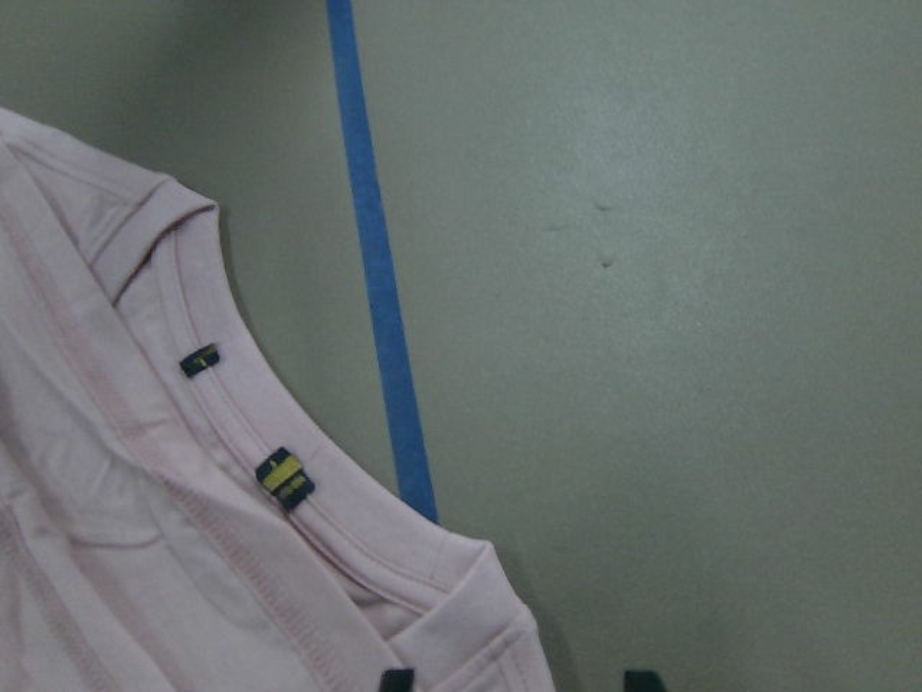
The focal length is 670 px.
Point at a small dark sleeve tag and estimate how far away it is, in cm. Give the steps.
Position in the image: (280, 475)
Edges: (268, 459), (303, 497)
Span in pixels = √((303 - 268)² + (497 - 459)²) = 52 px
Real span ≈ 1.6 cm
Distance = focal length × real span / span in pixels = 670 × 1.6 / 52 = 20.6 cm
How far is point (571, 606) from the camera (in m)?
0.18
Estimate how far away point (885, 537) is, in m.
0.18
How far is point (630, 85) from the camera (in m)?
0.24
